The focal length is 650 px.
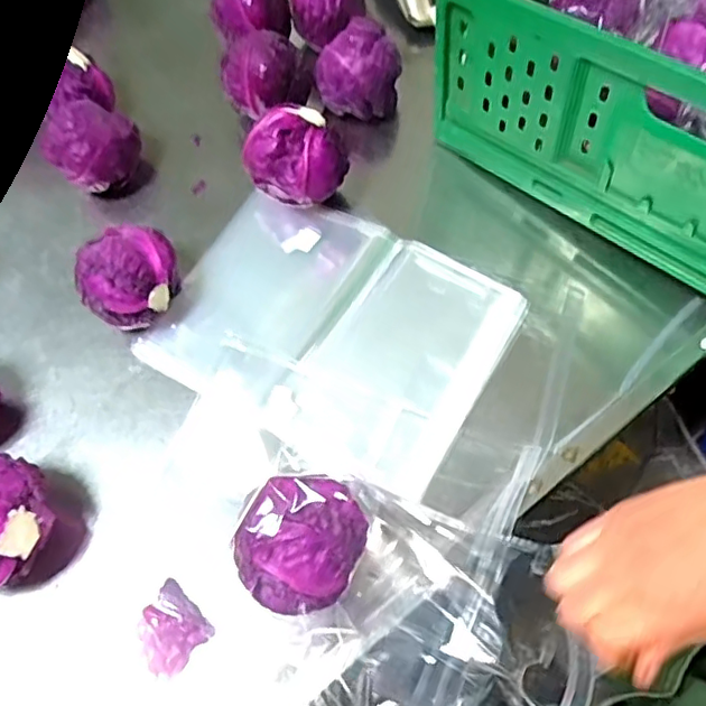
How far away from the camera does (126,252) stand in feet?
2.048

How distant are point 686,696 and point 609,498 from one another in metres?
1.069

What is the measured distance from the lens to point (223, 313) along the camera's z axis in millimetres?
707

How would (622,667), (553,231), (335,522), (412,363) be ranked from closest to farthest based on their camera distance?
(622,667)
(335,522)
(412,363)
(553,231)

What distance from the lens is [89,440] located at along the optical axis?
0.636 metres

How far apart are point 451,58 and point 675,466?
1.076m

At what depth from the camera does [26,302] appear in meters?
0.711

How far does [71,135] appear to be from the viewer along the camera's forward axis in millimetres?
687

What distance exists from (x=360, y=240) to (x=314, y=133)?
12.9cm

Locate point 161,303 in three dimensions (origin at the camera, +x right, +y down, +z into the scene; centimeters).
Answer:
(-19.2, -5.0, 65.8)

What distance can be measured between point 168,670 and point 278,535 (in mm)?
167

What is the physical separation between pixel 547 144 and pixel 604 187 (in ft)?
0.242

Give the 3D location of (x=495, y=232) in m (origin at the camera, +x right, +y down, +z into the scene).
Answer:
(0.183, -0.155, 0.839)

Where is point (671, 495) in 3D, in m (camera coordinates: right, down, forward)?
(0.174, 0.078, 0.356)

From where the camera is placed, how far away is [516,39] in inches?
24.07

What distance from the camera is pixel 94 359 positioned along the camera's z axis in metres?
0.676

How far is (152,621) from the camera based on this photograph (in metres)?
0.559

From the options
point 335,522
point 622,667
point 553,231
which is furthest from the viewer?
point 553,231

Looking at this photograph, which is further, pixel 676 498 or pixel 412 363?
pixel 412 363

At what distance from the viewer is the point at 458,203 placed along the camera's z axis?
858mm

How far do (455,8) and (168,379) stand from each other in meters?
0.467

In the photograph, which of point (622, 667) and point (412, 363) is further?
point (412, 363)

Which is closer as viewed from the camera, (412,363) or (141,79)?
(412,363)
